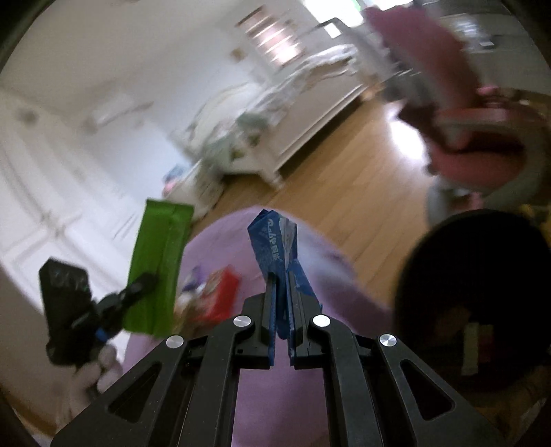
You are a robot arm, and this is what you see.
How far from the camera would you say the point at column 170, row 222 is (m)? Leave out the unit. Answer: 0.204
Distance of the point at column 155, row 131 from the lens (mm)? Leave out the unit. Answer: 2827
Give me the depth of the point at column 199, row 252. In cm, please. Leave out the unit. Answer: 49.8
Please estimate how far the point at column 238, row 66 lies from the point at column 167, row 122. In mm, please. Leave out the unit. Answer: 1733
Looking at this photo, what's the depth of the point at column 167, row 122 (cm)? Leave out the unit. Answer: 292.7
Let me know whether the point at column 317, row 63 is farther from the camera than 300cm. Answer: No.
